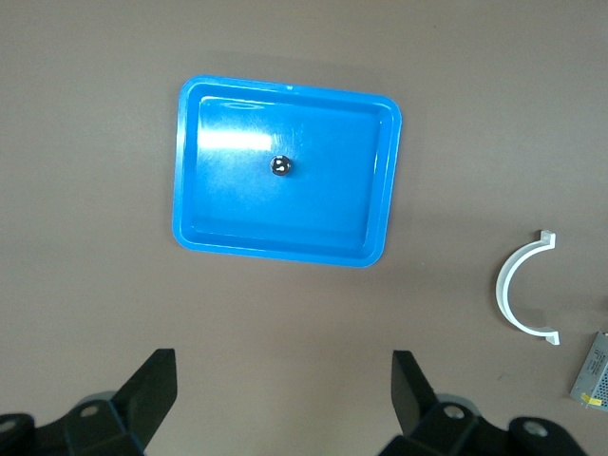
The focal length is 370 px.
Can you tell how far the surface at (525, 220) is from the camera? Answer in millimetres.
Roughly 609 millimetres from the viewpoint.
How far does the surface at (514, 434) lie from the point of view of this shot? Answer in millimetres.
Close to 95 millimetres.
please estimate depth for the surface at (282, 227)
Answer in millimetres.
I'd say 599 millimetres.
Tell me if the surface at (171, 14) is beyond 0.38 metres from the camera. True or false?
true
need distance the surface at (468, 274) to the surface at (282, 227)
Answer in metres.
About 0.324 metres apart.
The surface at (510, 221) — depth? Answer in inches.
About 24.0 inches.
